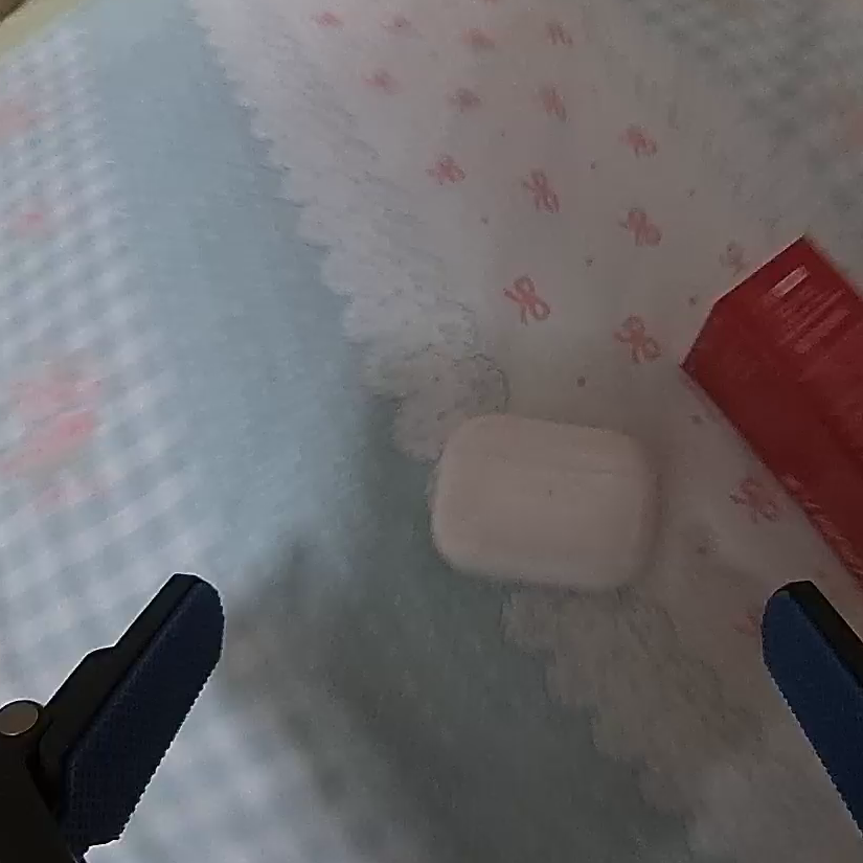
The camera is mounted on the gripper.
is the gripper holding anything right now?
No, the jaws are empty.
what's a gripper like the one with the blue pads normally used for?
Grasping and picking up objects.
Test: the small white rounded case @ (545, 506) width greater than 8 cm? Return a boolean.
false
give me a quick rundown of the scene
A pale, rounded rectangular object lies on patterned fabric with checks, scalloped edging and little bow prints. A red box-like object is partly in view at the right edge. Two blue-padded gripper jaws are open at the bottom of the frame.
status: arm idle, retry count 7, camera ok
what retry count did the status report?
The reported retry count is 7.
